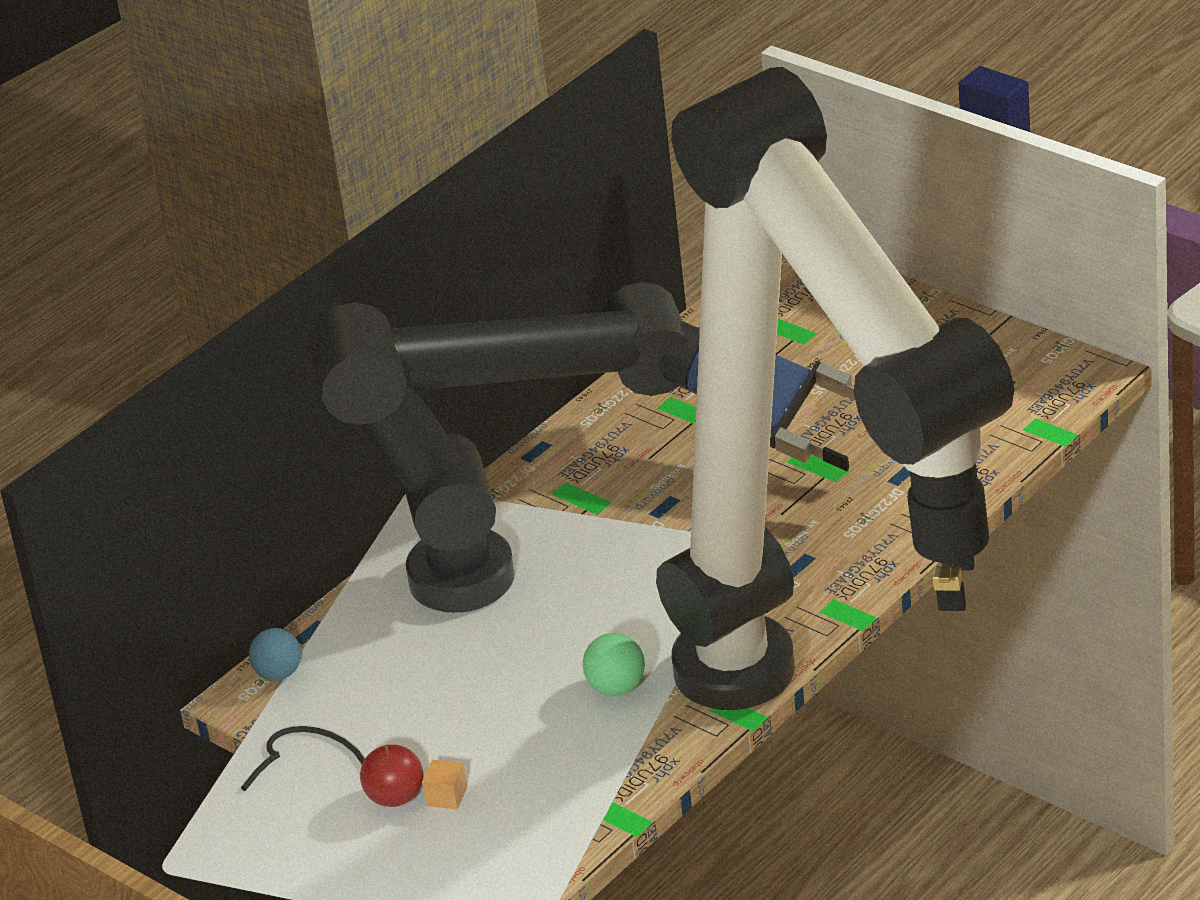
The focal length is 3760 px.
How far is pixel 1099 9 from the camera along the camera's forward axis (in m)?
6.521

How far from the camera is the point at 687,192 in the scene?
619.6 centimetres

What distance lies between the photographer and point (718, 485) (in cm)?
379.6

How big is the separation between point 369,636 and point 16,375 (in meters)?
1.981

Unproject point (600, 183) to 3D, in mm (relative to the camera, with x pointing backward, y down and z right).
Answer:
(-4691, -333, 1)

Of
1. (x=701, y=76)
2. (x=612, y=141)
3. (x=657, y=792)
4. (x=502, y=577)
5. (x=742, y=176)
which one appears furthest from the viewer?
(x=701, y=76)

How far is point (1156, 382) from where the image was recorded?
4.394 m

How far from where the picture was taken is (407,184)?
5.458 m

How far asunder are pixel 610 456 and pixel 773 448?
0.621 ft

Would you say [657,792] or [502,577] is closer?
[657,792]

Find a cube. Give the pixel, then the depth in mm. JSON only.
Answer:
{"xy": [444, 784], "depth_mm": 3883}

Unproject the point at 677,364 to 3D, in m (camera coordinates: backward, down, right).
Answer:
(-4.238, -0.096, 0.087)

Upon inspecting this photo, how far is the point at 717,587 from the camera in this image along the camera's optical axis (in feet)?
12.780

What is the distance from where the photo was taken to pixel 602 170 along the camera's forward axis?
4.685 metres

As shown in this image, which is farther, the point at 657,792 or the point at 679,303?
the point at 679,303

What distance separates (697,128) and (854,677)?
174.5 cm

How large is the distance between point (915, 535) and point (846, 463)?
0.679m

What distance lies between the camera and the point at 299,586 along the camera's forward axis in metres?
4.488
